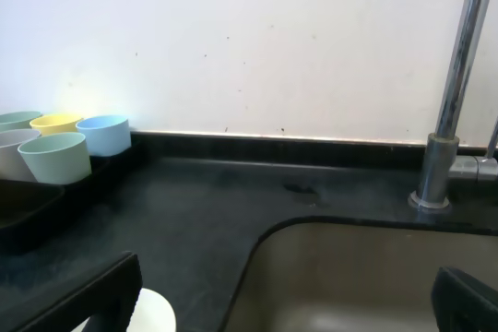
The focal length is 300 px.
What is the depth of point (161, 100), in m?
0.529
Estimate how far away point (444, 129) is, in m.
0.381
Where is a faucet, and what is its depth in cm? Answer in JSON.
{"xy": [446, 165], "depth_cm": 38.4}
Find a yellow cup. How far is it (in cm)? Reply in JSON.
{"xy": [54, 124], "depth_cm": 52.0}
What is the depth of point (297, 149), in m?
0.515
